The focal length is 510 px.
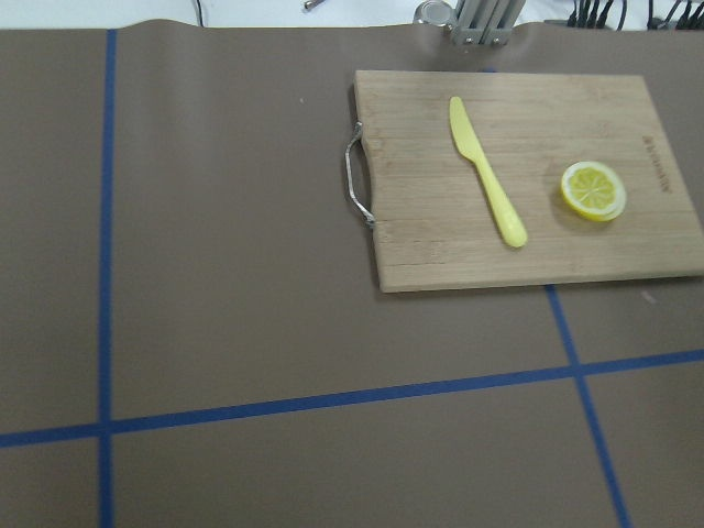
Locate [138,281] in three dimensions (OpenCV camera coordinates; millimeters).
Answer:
(-195, 13, 464)

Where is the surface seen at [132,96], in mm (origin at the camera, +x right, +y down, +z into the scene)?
(-228, -177, 531)

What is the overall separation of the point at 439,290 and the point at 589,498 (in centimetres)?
20.4

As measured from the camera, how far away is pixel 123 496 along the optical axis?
1.325 ft

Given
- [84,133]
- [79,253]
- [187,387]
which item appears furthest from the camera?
[84,133]

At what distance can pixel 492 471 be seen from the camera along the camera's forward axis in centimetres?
41.1

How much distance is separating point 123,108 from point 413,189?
0.31 metres

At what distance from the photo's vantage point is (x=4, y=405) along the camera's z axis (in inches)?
16.80

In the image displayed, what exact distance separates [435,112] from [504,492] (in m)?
0.35

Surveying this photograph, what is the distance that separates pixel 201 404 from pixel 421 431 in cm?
18.4

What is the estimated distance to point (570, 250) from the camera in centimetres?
46.5

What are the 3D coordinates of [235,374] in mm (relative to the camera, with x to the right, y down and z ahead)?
(-99, 92, 436)

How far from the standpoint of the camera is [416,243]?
1.536 feet

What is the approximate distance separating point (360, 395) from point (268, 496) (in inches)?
4.19

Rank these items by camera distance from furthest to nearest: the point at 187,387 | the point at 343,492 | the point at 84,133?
the point at 84,133, the point at 187,387, the point at 343,492

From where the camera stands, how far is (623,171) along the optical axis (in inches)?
19.34

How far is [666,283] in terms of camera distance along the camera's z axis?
0.47m

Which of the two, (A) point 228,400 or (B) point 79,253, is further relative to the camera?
(B) point 79,253

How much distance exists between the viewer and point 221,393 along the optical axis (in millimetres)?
431

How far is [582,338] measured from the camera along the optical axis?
0.45 m

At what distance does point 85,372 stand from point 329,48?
1.323 ft

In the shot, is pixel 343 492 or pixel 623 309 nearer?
pixel 343 492
